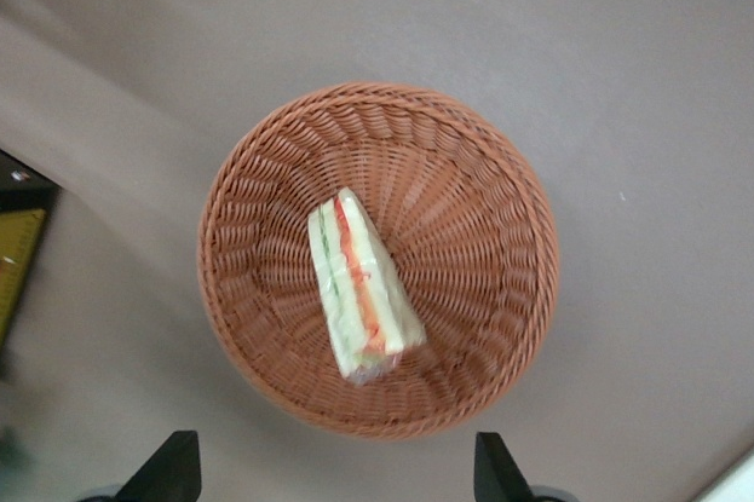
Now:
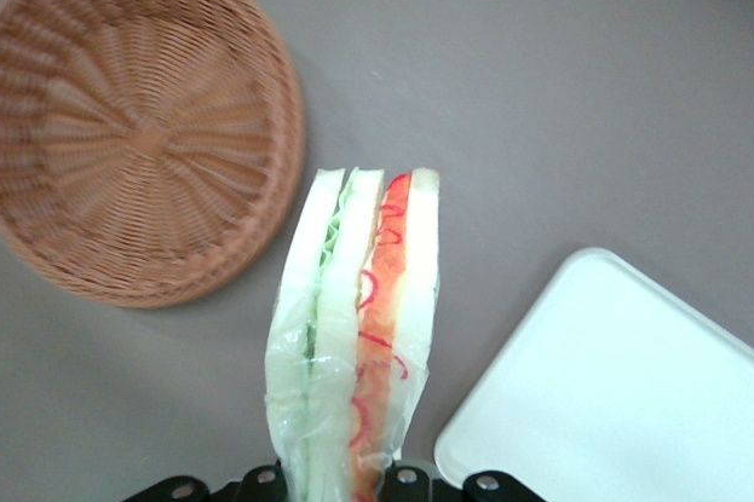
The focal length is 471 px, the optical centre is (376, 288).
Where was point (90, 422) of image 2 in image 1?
out of view
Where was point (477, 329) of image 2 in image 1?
[701, 450]
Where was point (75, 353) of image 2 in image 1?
[291, 449]
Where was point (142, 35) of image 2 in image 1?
[366, 159]
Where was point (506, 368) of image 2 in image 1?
[730, 489]
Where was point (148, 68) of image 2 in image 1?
[372, 193]
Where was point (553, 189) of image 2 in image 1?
out of view
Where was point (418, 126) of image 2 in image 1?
[662, 251]
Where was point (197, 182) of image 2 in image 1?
[421, 307]
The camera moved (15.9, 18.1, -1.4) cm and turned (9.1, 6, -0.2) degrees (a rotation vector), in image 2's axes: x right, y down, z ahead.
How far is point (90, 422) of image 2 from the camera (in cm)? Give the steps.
Same point in image 1: out of view, so can't triangulate
Depth by eye ≈ 47.2 cm
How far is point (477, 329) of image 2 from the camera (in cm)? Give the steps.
Same point in image 1: (701, 450)
Lens distortion: small
With the camera's turn undone = (701, 450) rotated by (-9.1, -6, 0.2) degrees = (651, 526)
Parallax in y = 526 − 329 = 197 px
Pixels from centre = 526 − 288 = 238 px
Depth = (focal length × move down − pixels from centre × move ahead) / parallax = (471 × 18.1 − 238 × (-1.4)) / 197 = (8525.1 − (-333.2)) / 197 = 8858.3 / 197 = 45.0 cm
